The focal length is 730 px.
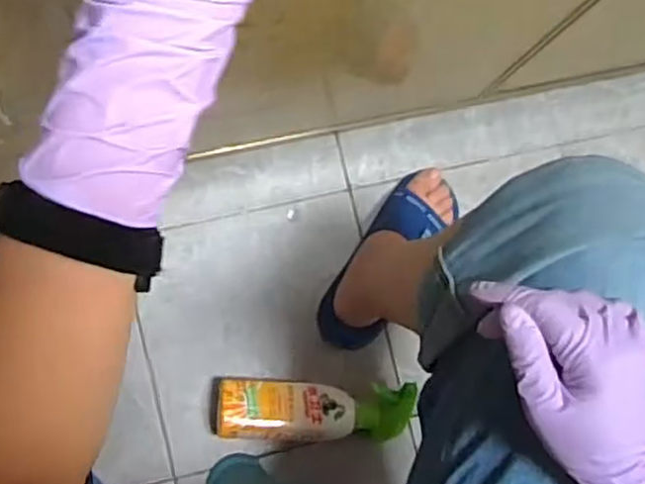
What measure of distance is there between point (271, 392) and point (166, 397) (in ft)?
0.44

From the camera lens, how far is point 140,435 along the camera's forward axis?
85.6 centimetres

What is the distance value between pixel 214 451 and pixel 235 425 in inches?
3.53

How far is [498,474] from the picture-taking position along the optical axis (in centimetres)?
46.5

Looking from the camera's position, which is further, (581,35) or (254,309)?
(581,35)

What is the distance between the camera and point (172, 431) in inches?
33.76

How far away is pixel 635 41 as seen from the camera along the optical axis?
1.05m

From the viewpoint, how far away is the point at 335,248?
3.106 ft

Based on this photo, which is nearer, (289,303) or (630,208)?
(630,208)

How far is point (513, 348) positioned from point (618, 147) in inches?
31.34

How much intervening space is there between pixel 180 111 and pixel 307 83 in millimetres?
664

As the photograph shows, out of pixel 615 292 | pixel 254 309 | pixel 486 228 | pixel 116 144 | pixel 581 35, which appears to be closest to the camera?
pixel 116 144

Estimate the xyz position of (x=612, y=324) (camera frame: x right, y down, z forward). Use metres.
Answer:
(0.157, 0.045, 0.409)

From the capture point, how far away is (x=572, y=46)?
107.3 cm

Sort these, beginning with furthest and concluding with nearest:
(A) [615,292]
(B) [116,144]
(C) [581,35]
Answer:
(C) [581,35] → (A) [615,292] → (B) [116,144]

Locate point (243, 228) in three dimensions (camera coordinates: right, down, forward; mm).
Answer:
(-102, -17, 920)

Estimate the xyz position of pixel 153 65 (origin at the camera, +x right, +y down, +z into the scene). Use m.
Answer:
(-0.066, -0.068, 0.281)

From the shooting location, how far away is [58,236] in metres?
0.30

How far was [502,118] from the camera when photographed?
3.406 ft

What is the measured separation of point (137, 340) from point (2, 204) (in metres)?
0.61

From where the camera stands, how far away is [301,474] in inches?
34.23

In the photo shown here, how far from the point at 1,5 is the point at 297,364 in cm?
58.0

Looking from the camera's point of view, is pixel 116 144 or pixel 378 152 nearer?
pixel 116 144
